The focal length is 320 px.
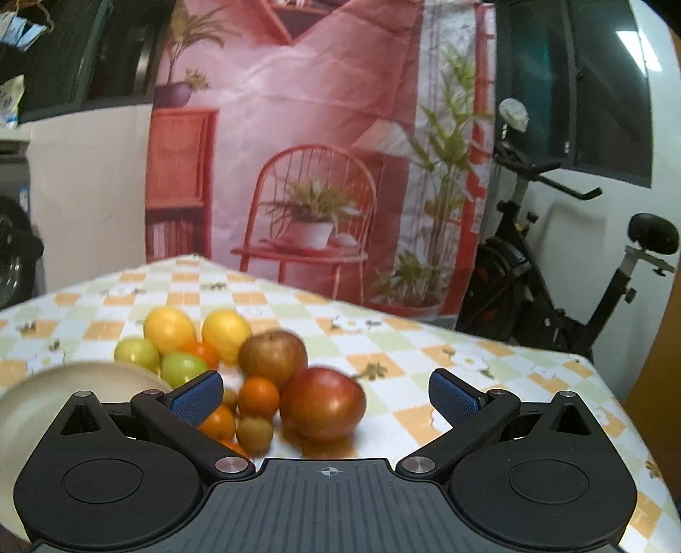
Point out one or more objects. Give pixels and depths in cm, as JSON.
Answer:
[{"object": "yellow citrus", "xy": [168, 330], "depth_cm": 30.3}, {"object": "red apple", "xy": [324, 404], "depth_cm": 21.7}, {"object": "cream bowl", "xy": [64, 383], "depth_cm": 21.4}]

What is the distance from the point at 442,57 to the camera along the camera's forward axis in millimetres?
878

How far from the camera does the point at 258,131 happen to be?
0.832 metres

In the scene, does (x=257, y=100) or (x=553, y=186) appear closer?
(x=257, y=100)

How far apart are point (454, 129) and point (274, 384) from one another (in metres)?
1.151

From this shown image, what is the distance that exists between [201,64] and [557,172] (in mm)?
1507

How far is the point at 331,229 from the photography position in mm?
1021

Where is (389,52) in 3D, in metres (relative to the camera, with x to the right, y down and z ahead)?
(0.214, -0.836, 0.830)

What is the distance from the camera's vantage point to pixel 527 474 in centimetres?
4.7

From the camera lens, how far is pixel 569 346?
2.772 ft

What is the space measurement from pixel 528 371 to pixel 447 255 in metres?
0.889

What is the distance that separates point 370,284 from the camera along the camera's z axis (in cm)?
114.2

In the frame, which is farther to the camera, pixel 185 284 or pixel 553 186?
pixel 553 186

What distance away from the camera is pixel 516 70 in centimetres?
134.3

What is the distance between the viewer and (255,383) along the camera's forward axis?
249 millimetres

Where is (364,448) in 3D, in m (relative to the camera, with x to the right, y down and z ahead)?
(0.031, 0.123, 0.237)

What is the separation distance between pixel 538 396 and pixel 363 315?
29.3 centimetres

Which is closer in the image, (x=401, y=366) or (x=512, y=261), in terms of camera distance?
(x=401, y=366)
